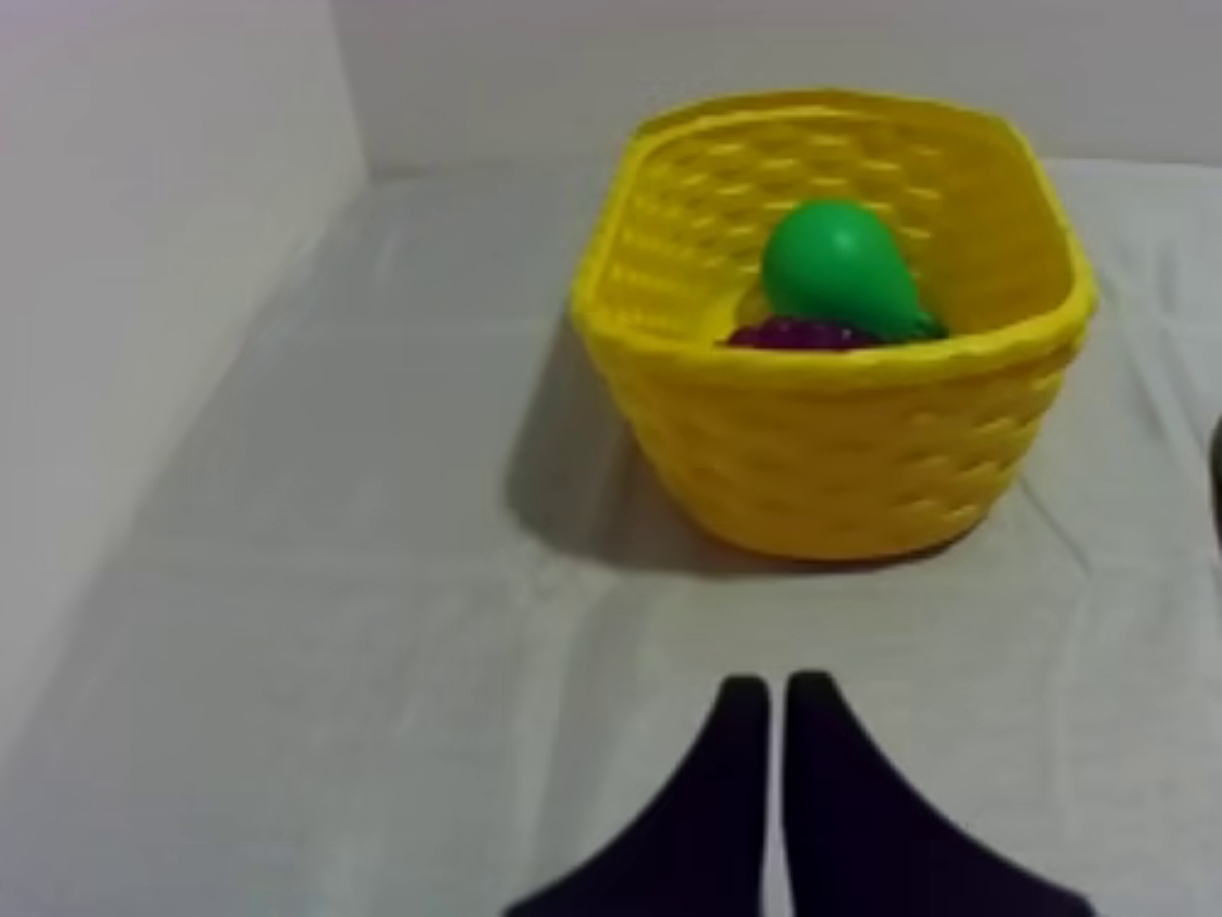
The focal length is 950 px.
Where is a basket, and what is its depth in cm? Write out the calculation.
Pixel: (835, 457)
Endpoints: (573, 295), (1074, 355)
Apparent size = sqrt((1074 - 573)**2 + (355 - 295)**2) = 505 px
Physical size ~ 17.2 cm
Distance = focal length * physical size / apparent size = 950 * 17.2 / 505 = 32.4 cm
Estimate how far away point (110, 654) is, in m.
0.35
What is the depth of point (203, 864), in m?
0.28
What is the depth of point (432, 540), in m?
0.39
